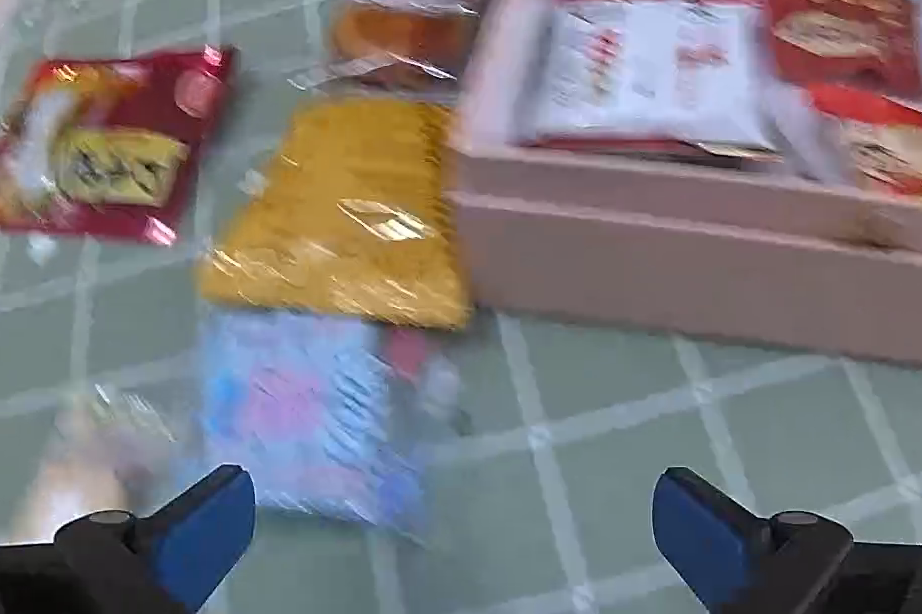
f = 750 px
- the blue packet near (311, 415) width: 7.3 cm
- the pink box near (789, 267) vs the yellow packet near (340, 218) closest: The pink box
